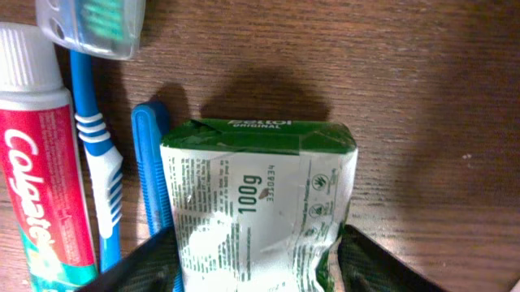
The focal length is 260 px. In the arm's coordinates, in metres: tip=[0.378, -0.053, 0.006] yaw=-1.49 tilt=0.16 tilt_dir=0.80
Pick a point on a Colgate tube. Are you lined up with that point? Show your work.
Colgate tube: pixel (41, 178)
Going straight down, the gripper lands at: (257, 239)
Offset right in the image ≈ -0.074 m
Offset up in the image ≈ 0.022 m
Image right, in the arm's axes = (cos(yaw), sin(yaw)) = (cos(-1.49), sin(-1.49)) = (0.081, -0.997)
Image up, in the arm's axes = (-sin(yaw), cos(yaw)) = (0.997, 0.081)
Move = offset right · image right + offset up · image up = -0.074 · (0.081, -0.997) + 0.022 · (0.997, 0.081) = (0.016, 0.076) m
Goal = tip + move = (0.378, -0.053) + (0.016, 0.076) = (0.394, 0.023) m
Length of the move = √(0.016² + 0.076²) = 0.078 m
Lined up (within 0.02 m)? 0.078 ≥ 0.02, so no
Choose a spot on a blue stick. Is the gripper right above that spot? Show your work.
Blue stick: pixel (151, 162)
Going straight down, the gripper lands at: (257, 239)
Offset right in the image ≈ -0.039 m
Offset up in the image ≈ 0.027 m
Image right, in the arm's axes = (cos(yaw), sin(yaw)) = (cos(-1.49), sin(-1.49)) = (0.081, -0.997)
Image up, in the arm's axes = (-sin(yaw), cos(yaw)) = (0.997, 0.081)
Move = offset right · image right + offset up · image up = -0.039 · (0.081, -0.997) + 0.027 · (0.997, 0.081) = (0.024, 0.041) m
Goal = tip + move = (0.378, -0.053) + (0.024, 0.041) = (0.402, -0.012) m
Length of the move = √(0.024² + 0.041²) = 0.048 m
Lined up (within 0.02 m)? 0.048 ≥ 0.02, so no
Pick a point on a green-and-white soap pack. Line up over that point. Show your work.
Green-and-white soap pack: pixel (260, 195)
Going straight down, the gripper lands at: (257, 239)
Offset right in the image ≈ 0.002 m
Offset up in the image ≈ 0.027 m
Image right, in the arm's axes = (cos(yaw), sin(yaw)) = (cos(-1.49), sin(-1.49)) = (0.081, -0.997)
Image up, in the arm's axes = (-sin(yaw), cos(yaw)) = (0.997, 0.081)
Move = offset right · image right + offset up · image up = 0.002 · (0.081, -0.997) + 0.027 · (0.997, 0.081) = (0.027, 0.000) m
Goal = tip + move = (0.378, -0.053) + (0.027, 0.000) = (0.405, -0.053) m
Length of the move = √(0.027² + 0.000²) = 0.027 m
Lined up before the move (within 0.02 m)? 0.027 ≥ 0.02, so no
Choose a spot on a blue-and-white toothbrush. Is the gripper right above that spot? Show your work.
Blue-and-white toothbrush: pixel (96, 154)
Going straight down, the gripper lands at: (257, 239)
Offset right in the image ≈ -0.059 m
Offset up in the image ≈ 0.029 m
Image right, in the arm's axes = (cos(yaw), sin(yaw)) = (cos(-1.49), sin(-1.49)) = (0.081, -0.997)
Image up, in the arm's axes = (-sin(yaw), cos(yaw)) = (0.997, 0.081)
Move = offset right · image right + offset up · image up = -0.059 · (0.081, -0.997) + 0.029 · (0.997, 0.081) = (0.024, 0.061) m
Goal = tip + move = (0.378, -0.053) + (0.024, 0.061) = (0.402, 0.008) m
Length of the move = √(0.024² + 0.061²) = 0.066 m
Lined up (within 0.02 m)? 0.066 ≥ 0.02, so no
